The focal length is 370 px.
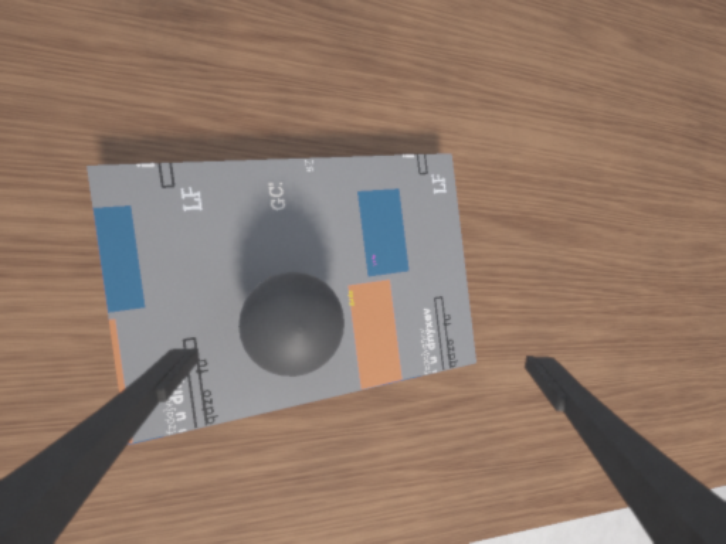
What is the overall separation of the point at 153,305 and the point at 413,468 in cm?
21.3

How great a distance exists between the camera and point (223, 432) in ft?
0.775

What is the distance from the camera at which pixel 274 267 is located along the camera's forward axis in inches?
8.96

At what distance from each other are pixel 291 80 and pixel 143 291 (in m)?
0.167

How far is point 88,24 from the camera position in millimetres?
217

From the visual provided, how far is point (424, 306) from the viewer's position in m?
0.258

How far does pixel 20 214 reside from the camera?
206mm

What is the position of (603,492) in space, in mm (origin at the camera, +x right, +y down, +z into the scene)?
(217, 199, 332)

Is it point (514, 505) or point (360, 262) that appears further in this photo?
point (514, 505)

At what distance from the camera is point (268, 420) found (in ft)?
0.804

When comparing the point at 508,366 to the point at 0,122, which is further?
the point at 508,366

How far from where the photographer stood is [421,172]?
0.850ft

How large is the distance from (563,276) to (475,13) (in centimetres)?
23.1

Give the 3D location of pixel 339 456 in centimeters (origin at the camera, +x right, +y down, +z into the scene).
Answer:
(-1.6, 13.0, 25.9)

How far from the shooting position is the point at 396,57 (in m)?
0.276

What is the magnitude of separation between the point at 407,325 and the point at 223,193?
0.145 meters

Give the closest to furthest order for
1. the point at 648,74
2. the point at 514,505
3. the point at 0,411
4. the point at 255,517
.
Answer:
the point at 0,411 → the point at 255,517 → the point at 514,505 → the point at 648,74
